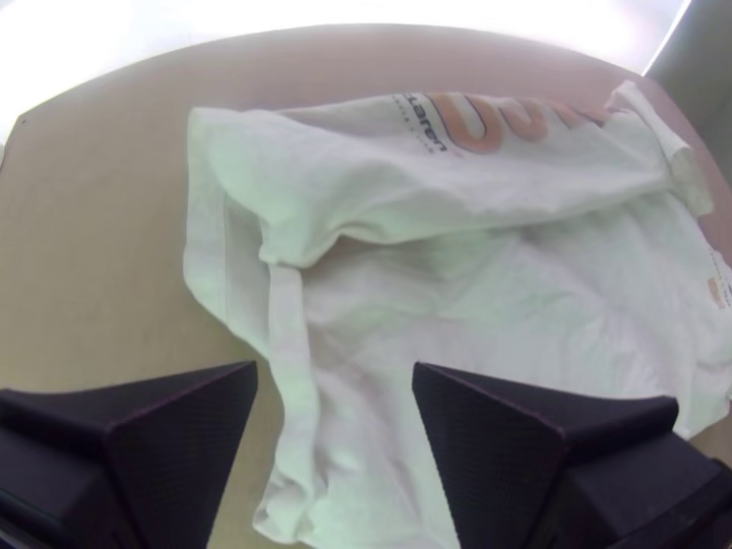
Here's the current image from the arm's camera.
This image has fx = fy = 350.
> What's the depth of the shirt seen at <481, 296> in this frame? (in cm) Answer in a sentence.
I'd say 21 cm.
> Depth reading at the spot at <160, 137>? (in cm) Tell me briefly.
Approximately 24 cm.
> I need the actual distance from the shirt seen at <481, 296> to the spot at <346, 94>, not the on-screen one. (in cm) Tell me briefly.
Close to 21 cm.
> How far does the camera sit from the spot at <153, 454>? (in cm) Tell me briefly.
5 cm or so.
